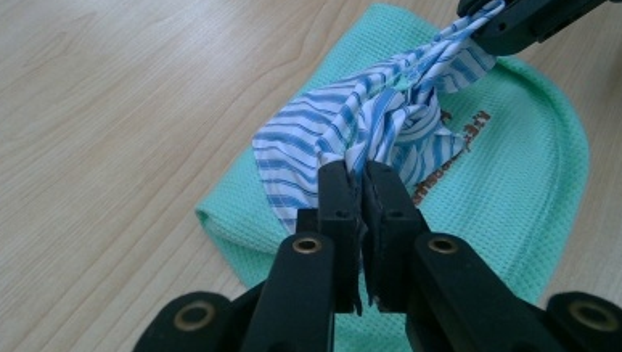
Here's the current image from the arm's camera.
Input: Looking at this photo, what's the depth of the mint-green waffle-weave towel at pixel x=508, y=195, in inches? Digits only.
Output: 6.4
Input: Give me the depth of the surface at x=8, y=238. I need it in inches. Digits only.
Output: 6.9
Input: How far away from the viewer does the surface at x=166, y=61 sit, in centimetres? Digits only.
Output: 22.5
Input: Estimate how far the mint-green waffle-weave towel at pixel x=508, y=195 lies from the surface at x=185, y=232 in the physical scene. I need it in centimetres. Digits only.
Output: 15.5
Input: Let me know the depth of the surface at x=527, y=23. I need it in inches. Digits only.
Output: 5.0
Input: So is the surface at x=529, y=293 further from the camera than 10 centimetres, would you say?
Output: yes
